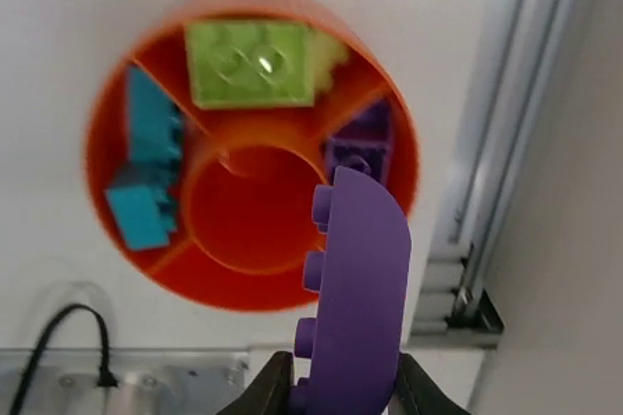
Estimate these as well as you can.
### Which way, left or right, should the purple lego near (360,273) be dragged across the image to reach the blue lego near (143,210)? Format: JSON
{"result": "left"}

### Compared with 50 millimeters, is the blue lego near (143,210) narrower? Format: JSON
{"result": true}

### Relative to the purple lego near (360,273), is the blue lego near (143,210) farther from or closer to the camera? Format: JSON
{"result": "farther"}

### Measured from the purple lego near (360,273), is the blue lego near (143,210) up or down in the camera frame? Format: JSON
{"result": "up"}

